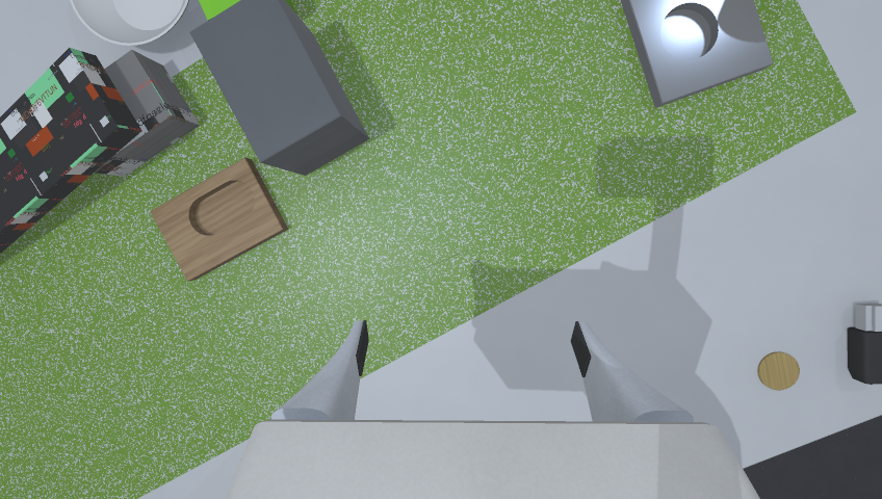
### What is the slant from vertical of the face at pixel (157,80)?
1°

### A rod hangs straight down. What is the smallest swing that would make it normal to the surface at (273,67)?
0°

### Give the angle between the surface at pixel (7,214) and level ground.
9°

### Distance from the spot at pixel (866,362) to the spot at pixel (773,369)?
2 in

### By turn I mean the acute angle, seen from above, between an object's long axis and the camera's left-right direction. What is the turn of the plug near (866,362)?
86°

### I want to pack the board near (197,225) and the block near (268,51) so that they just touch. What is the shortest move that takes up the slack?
1 in

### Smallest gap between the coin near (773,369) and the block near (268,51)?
11 in

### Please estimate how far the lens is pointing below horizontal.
85°

